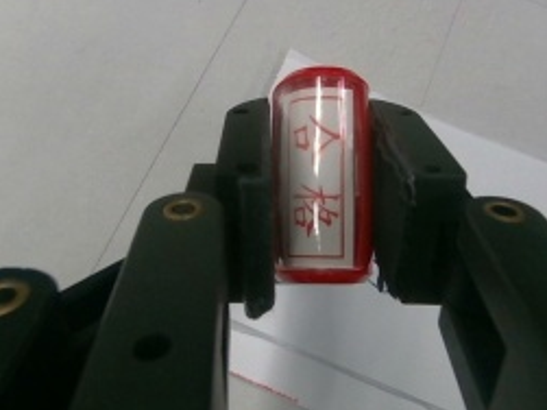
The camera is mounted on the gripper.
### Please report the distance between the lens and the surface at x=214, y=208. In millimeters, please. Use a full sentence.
The z-distance from the camera to the surface at x=214, y=208 is 81 millimetres.

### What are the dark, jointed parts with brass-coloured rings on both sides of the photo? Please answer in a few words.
The fingers of a gripper

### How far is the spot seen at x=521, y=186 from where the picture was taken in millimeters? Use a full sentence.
The spot seen at x=521, y=186 is at a depth of 190 millimetres.

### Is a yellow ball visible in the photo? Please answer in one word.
No

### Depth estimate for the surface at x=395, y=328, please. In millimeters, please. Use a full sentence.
The z-distance from the camera to the surface at x=395, y=328 is 173 millimetres.

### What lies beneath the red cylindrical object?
White paper lies beneath the red cylindrical object.

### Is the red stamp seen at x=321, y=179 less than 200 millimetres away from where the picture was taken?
Yes.

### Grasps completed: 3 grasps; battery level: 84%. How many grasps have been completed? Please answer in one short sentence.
3 grasps have been completed.

